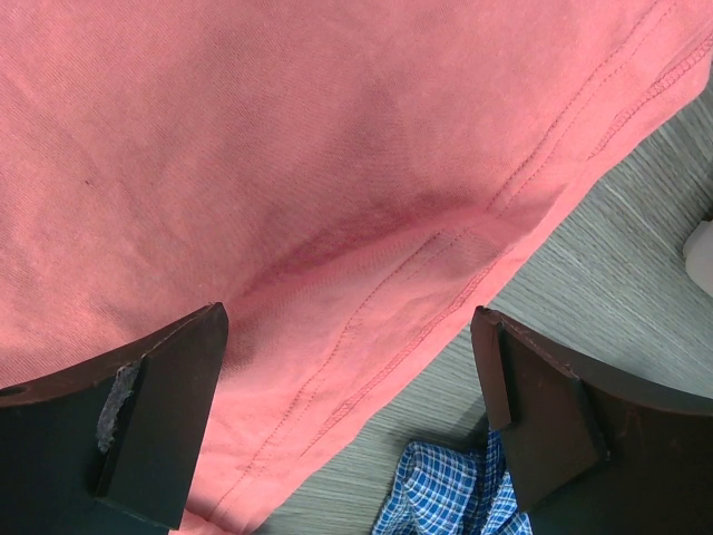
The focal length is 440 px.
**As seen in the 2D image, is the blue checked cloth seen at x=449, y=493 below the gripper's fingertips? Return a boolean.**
true

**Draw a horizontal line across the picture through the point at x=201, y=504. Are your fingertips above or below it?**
above

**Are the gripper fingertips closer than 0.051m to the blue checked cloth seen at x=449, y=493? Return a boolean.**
false

